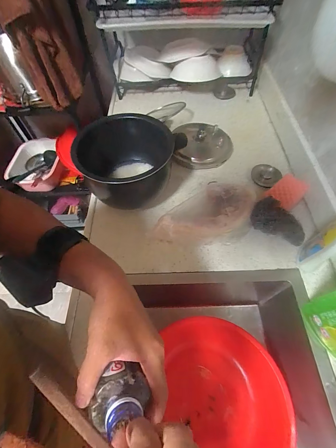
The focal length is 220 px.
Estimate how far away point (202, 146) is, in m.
0.677
